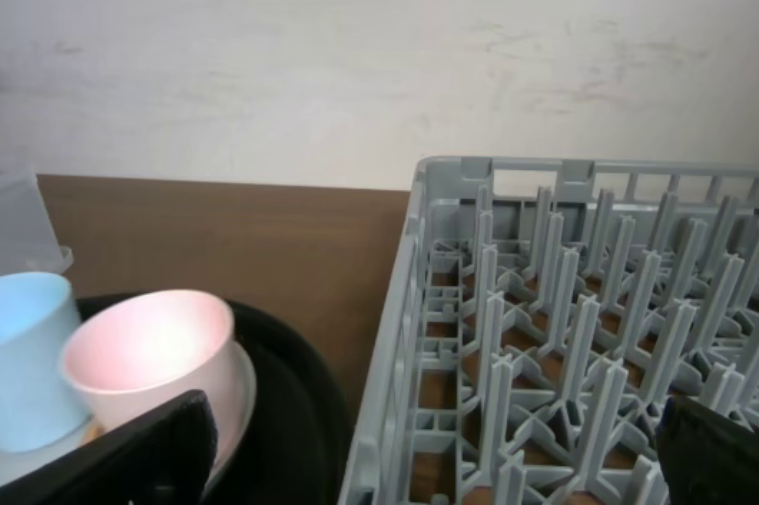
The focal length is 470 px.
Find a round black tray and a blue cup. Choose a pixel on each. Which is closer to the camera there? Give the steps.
Round black tray: at (292, 449), depth ≈ 27.7 cm
Blue cup: at (32, 409), depth ≈ 25.1 cm
Depths: 25.1 < 27.7
Answer: blue cup
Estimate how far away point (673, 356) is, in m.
0.276
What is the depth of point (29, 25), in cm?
57.2
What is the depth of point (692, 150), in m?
0.574
